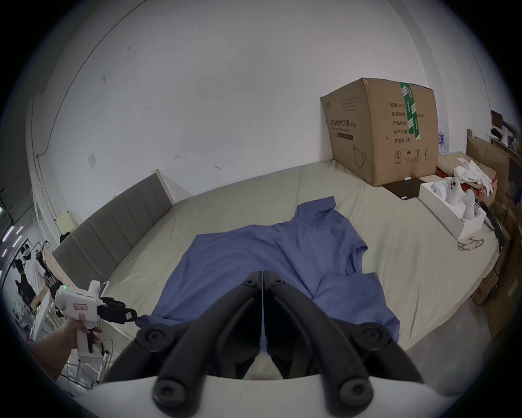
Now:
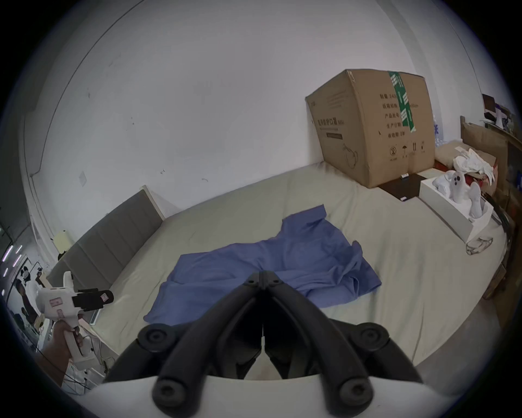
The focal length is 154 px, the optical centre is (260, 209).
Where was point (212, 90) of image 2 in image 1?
[232, 82]
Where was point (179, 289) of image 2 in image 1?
[195, 265]
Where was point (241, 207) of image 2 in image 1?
[255, 195]
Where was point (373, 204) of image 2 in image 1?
[377, 200]
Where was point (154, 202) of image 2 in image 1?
[165, 186]
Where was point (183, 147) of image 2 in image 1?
[199, 135]
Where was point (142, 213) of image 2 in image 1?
[153, 196]
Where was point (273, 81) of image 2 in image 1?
[291, 79]
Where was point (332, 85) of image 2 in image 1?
[347, 90]
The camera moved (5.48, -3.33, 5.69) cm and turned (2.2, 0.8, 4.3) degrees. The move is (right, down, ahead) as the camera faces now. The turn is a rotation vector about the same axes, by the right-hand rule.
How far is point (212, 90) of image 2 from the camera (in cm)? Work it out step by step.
In image 1: (232, 82)
Lens distortion: too large to triangulate
Depth by eye ≈ 85.2 cm
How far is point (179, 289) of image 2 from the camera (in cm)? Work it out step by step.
In image 1: (195, 265)
Lens distortion: too large to triangulate
Depth by eye ≈ 43.5 cm
